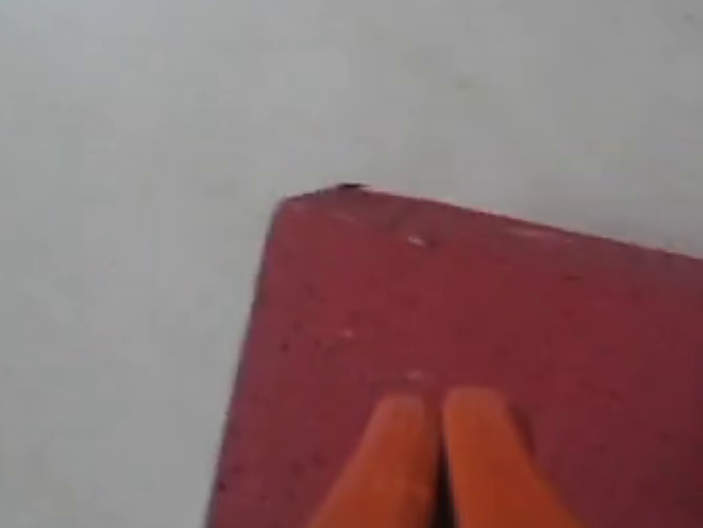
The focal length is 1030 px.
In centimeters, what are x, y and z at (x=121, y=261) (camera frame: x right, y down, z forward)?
(-6.6, -0.1, 30.8)

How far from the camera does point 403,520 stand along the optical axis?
3.51 inches

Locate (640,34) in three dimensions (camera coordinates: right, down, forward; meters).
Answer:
(0.074, -0.059, 0.257)

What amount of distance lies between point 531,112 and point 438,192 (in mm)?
33

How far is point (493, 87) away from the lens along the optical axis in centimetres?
26.9

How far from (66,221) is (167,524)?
9.4 cm

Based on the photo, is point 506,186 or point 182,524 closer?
point 506,186

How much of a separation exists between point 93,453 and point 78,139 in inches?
3.65

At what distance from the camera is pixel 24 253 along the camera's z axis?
31.6 cm

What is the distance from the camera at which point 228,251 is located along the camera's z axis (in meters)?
0.30

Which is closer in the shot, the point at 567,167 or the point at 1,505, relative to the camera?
the point at 567,167

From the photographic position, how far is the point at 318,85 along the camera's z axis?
282 millimetres

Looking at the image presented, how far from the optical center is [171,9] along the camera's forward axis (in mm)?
290

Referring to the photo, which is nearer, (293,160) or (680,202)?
(680,202)

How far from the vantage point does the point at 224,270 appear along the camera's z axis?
300 millimetres

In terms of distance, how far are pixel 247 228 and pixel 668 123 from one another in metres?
0.12

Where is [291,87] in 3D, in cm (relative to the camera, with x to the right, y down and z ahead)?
(-1.6, -4.9, 28.4)

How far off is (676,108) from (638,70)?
0.01 meters

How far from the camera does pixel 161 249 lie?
304 millimetres

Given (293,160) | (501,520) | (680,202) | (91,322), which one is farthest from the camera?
(91,322)

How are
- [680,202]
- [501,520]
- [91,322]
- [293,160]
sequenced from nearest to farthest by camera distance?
[501,520] < [680,202] < [293,160] < [91,322]

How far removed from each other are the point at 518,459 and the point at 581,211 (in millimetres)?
178

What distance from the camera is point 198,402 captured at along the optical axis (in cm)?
30.9
